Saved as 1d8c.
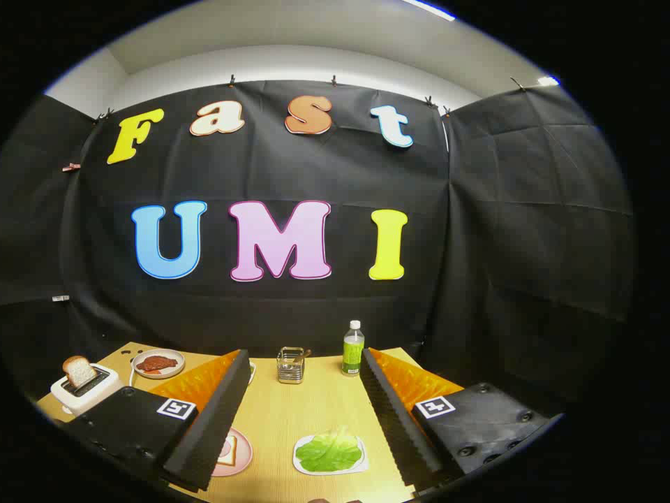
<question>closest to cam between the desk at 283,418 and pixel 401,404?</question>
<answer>pixel 401,404</answer>
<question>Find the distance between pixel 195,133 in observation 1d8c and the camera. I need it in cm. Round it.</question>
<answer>69 centimeters</answer>
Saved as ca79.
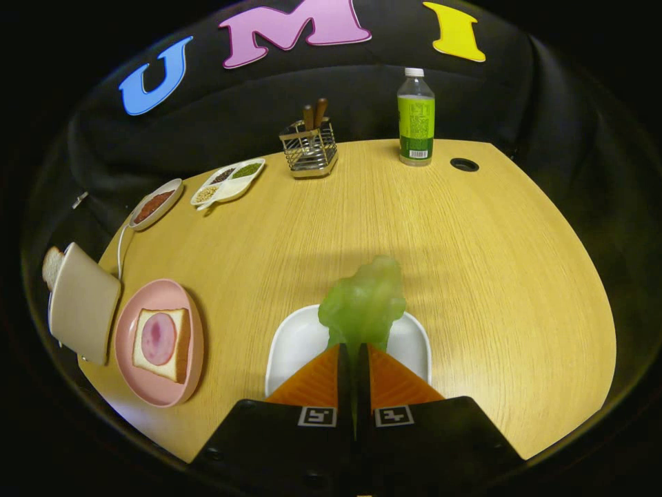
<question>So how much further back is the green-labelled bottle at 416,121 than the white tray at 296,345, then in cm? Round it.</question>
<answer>10 centimeters</answer>
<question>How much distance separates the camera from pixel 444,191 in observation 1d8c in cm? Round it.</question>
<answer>99 centimeters</answer>
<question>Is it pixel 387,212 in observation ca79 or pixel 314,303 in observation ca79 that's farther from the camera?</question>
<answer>pixel 387,212 in observation ca79</answer>
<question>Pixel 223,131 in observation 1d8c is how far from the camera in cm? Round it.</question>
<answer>72 centimeters</answer>
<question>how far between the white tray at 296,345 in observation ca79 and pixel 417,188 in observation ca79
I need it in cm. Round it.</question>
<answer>29 centimeters</answer>
